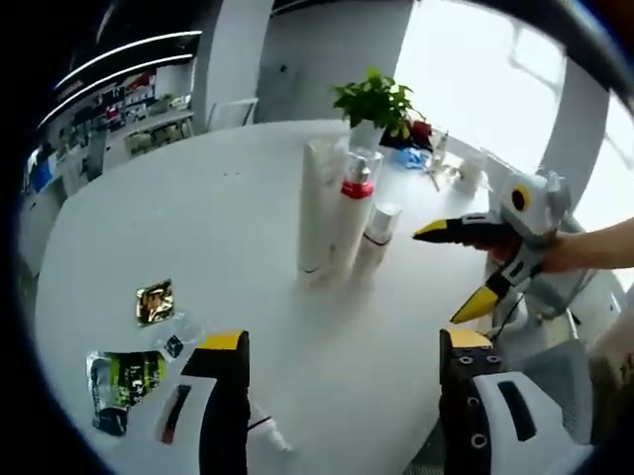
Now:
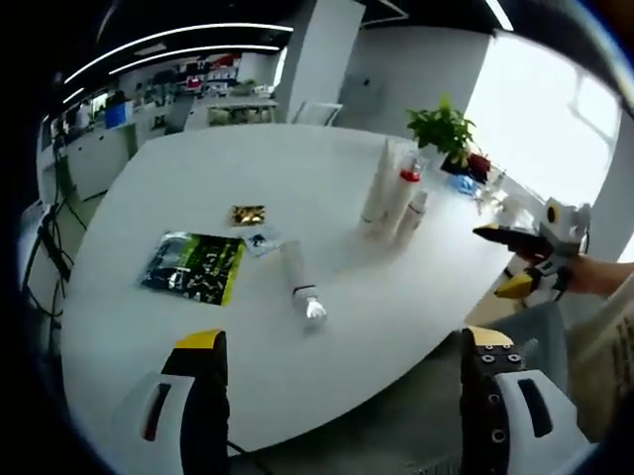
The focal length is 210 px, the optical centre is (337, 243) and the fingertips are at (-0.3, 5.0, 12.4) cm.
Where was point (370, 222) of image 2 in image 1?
[314, 271]
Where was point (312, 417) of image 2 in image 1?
out of view
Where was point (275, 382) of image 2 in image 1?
out of view
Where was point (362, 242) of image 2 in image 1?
[309, 297]
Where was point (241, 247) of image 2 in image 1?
[161, 363]
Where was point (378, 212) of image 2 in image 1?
[321, 249]
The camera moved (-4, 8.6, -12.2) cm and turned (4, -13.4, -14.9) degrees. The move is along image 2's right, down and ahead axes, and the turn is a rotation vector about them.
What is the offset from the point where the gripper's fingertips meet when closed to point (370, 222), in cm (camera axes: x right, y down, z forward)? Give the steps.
In image 1: (314, 271)
Lens distortion: small
With the camera's turn undone = (314, 271) rotated by (-4, 13.4, 14.9) degrees = (354, 285)
Shift in y = 285 - 222 = 63 px
Pixels from centre = 285 - 243 = 42 px
Depth = (focal length * move down - pixels from centre * move ahead) / shift = (210 * 8.6 - 42 * (-12.2)) / 63 = (1806 - (-512.4)) / 63 = 2318.4 / 63 = 36.8 cm
Right of the camera = (x - centre x) * depth / focal length = (370 - 337) * 36.8 / 210 = 5.8 cm
Down from the camera = (y - centre y) * depth / focal length = (222 - 243) * 36.8 / 210 = -3.7 cm
Offset = (right, down, depth) - fingertips = (5.8, -3.7, 36.8) - (-0.3, 5.0, 12.4) = (6.1, -8.7, 24.4) cm
Is that point where the fingertips would close? no
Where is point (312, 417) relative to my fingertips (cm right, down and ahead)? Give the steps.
In image 1: out of view, so can't triangulate
Estimated depth: about 15.3 cm
Right of the camera: about -2.5 cm
Down from the camera: about 17.2 cm
Offset = (right, down, depth) - fingertips = (-2.5, 17.2, 15.3) - (-0.3, 5.0, 12.4) = (-2.2, 12.2, 2.9) cm
Is that point where the fingertips would close? no
